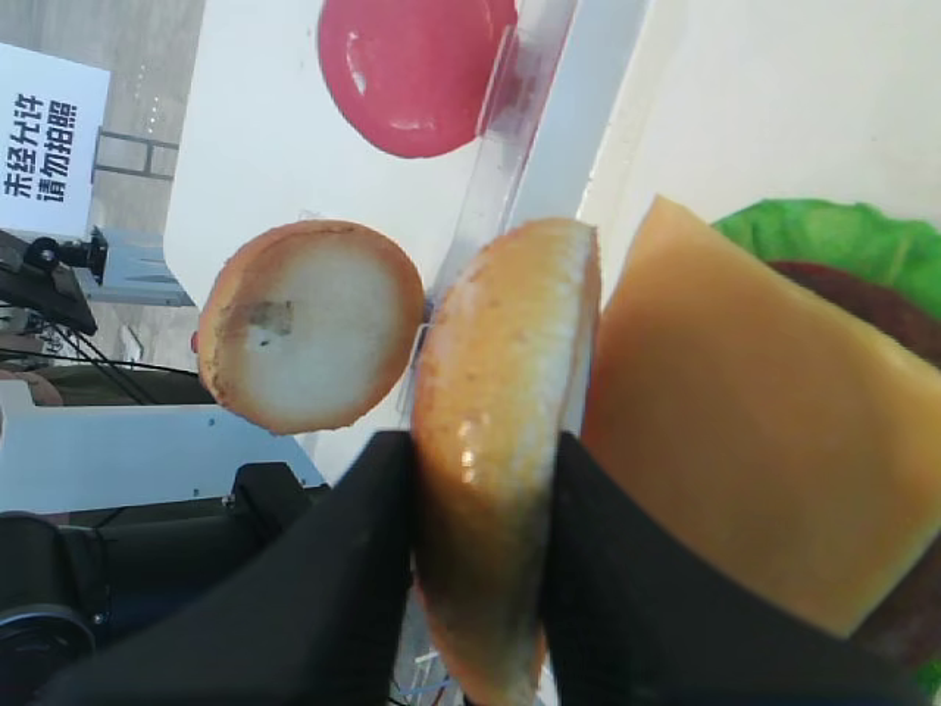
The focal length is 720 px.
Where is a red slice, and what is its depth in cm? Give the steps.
Location: (418, 66)
Endpoints: (324, 79), (493, 79)
Size in the image = 493 - 324 = 169 px
Actual size ~ 6.6 cm
Depth = focal length * actual size / size in the image = 720 * 6.6 / 169 = 28.1 cm
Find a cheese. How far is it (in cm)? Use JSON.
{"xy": [750, 458], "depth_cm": 15.3}
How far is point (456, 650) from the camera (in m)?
0.115
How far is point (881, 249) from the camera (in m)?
0.162
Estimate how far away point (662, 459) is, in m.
0.169
